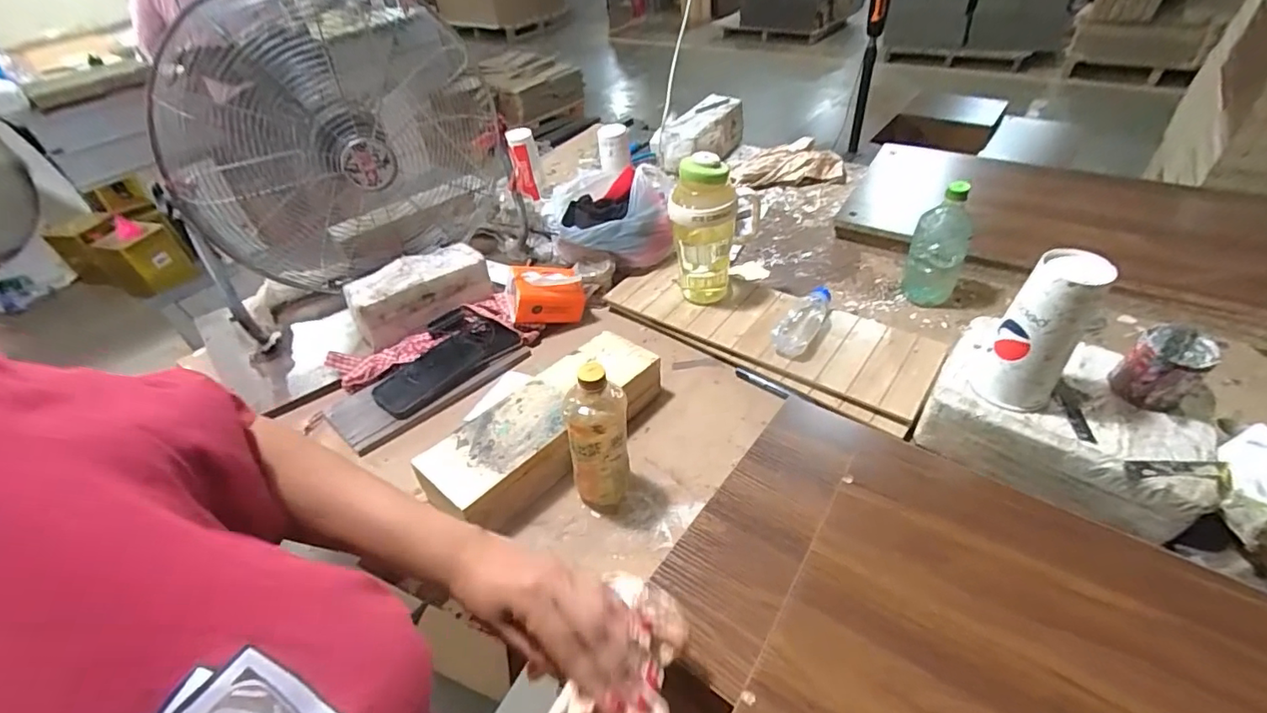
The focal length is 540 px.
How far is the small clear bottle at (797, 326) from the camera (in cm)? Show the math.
Opposite edges: (830, 291), (777, 353)
True size: about 12.9 cm
Size in pixels = sqrt((830 - 777)^2 + (353 - 291)^2) = 82 px
Distance from the camera = focal length * true size / size in pixels = 540 * 12.9 / 82 = 85.0 cm
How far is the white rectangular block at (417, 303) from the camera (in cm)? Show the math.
Opposite edges: (354, 322), (484, 257)
True size: about 25.3 cm
Size in pixels = sqrt((484 - 354)^2 + (322 - 257)^2) = 145 px
Distance from the camera = focal length * true size / size in pixels = 540 * 25.3 / 145 = 94.2 cm
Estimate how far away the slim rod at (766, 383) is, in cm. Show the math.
Opposite edges: (734, 369), (790, 395)
True size: about 9.3 cm
Size in pixels = sqrt((790 - 734)^2 + (395 - 369)^2) = 62 px
Distance from the camera = focal length * true size / size in pixels = 540 * 9.3 / 62 = 81.0 cm
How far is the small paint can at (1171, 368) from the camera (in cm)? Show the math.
Opposite edges: (1197, 330), (1129, 403)
True size: about 11.0 cm
Size in pixels = sqrt((1197 - 1129)^2 + (403 - 330)^2) = 100 px
Distance from the camera = focal length * true size / size in pixels = 540 * 11.0 / 100 = 59.4 cm
